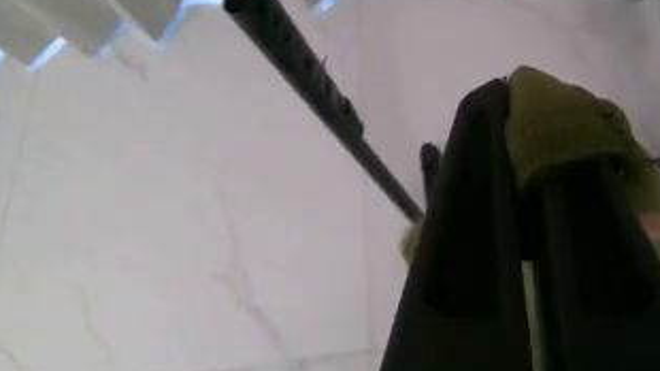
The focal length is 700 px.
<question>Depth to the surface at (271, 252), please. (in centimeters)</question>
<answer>~137.0 cm</answer>
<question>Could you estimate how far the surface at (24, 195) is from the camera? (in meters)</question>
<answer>~1.642 m</answer>
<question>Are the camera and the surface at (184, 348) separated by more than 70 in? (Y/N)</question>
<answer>N</answer>
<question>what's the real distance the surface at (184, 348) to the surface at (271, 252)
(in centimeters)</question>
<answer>~22.8 cm</answer>
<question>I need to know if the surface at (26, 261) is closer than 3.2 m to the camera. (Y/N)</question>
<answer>Y</answer>
